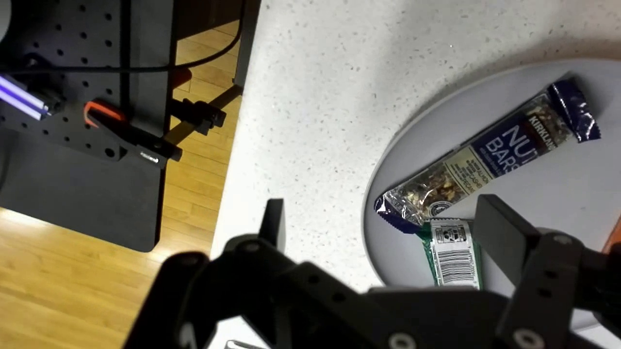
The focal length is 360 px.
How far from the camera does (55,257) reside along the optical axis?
1.645 meters

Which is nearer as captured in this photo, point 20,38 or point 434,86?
point 434,86

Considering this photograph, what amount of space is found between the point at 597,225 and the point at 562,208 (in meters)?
0.033

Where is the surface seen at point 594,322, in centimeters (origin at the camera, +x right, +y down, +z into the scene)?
(25.9, 13.6, 32.8)

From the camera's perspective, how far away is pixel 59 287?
5.717 ft

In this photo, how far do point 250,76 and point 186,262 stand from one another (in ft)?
0.650

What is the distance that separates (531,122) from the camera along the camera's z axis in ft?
0.825

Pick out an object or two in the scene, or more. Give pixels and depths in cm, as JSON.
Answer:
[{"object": "nut bar", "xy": [484, 155], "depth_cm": 26.8}, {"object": "green-wrapped bar", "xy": [454, 254], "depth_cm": 32.2}]

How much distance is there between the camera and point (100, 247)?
157.3 cm

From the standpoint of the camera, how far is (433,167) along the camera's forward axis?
11.09 inches

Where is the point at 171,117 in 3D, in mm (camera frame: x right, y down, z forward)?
(-173, -70, 433)

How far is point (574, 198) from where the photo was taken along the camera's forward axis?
281 millimetres

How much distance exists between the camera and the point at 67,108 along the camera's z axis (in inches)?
15.36

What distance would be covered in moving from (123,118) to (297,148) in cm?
21.4

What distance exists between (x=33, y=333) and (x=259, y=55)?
8.113 feet

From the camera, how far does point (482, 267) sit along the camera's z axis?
1.076 ft

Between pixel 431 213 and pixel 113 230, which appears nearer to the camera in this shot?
pixel 431 213
